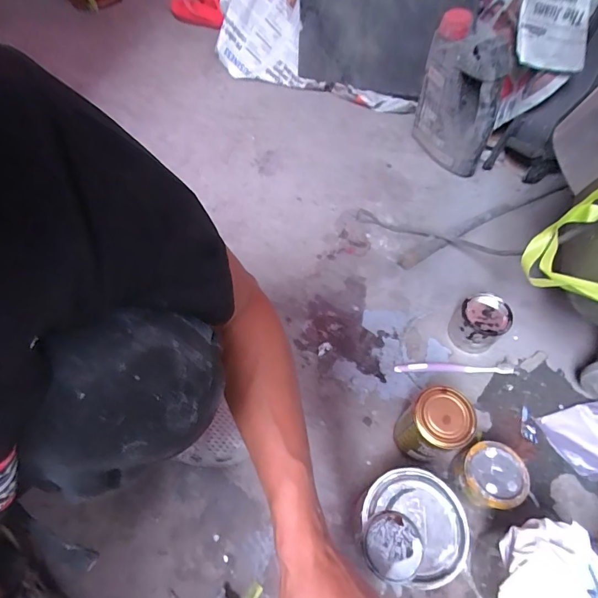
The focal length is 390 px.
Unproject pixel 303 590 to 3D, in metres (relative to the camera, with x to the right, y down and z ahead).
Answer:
(0.003, 0.209, 0.281)

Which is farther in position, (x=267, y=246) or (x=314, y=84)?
(x=314, y=84)

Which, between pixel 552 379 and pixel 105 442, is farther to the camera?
pixel 552 379

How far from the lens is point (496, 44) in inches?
23.58

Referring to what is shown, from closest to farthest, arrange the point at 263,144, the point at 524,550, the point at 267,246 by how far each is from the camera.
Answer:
1. the point at 524,550
2. the point at 267,246
3. the point at 263,144

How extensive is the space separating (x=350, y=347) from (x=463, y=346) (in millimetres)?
184

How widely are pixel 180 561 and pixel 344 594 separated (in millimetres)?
315

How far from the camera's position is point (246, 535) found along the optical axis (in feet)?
1.694

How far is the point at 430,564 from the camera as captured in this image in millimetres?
385

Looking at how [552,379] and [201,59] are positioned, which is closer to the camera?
[552,379]

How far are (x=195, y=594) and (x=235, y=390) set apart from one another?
1.066ft

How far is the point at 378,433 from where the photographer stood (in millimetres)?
579

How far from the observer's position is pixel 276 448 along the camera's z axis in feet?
1.052

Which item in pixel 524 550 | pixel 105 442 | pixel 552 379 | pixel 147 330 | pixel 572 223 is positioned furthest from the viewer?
pixel 552 379

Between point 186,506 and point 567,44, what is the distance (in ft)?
2.958

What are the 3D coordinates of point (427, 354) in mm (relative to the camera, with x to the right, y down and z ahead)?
(209, 91, 638)

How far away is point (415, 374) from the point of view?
617 millimetres

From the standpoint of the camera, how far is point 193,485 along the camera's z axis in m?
0.550

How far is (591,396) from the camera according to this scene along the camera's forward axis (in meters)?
0.595

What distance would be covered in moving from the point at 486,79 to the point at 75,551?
820mm

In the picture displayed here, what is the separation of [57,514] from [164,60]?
1.181 metres

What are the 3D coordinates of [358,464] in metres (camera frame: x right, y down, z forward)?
(0.085, 0.237, 0.560)

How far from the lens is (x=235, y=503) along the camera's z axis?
0.537 m
